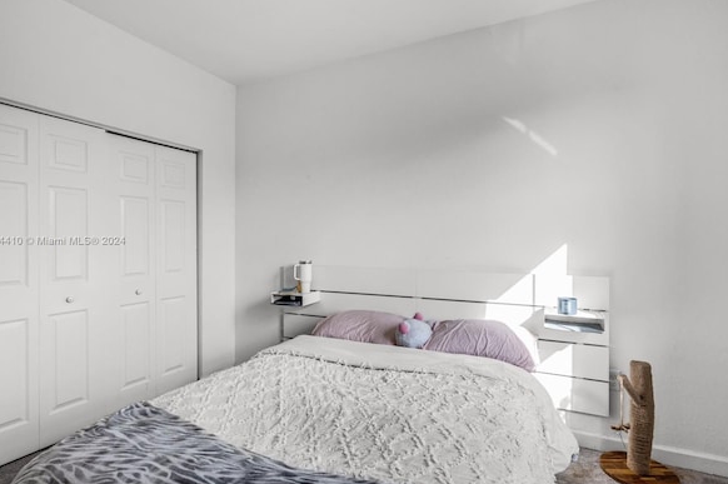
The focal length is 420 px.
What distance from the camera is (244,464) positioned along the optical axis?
128cm

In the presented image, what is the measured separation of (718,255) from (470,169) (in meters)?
1.46

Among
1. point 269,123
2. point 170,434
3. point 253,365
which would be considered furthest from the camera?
point 269,123

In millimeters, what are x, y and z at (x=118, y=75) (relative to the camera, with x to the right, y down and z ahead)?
(-1673, -1132, 2839)

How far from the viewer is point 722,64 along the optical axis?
2276 millimetres

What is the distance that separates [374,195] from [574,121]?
4.70ft

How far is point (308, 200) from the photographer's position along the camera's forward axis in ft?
11.4

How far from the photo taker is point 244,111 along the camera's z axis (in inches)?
150

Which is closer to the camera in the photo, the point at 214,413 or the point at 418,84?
the point at 214,413

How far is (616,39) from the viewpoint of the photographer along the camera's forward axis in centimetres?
251

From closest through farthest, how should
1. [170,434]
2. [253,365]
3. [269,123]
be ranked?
[170,434] → [253,365] → [269,123]

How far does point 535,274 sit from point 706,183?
3.35ft

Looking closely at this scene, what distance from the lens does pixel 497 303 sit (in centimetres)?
272

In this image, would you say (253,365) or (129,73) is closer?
(253,365)

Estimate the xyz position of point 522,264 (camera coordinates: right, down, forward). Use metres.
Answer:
(1.03, 0.15, 2.71)

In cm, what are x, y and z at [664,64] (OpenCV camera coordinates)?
(173, -102, 239)

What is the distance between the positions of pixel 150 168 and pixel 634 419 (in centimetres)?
355

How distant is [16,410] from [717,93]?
4292 millimetres

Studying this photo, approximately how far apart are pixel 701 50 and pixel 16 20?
378 cm

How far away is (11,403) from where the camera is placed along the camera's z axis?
2.34 m

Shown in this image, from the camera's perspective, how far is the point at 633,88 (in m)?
2.46

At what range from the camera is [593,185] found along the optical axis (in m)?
2.54

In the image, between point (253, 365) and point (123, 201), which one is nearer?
point (253, 365)
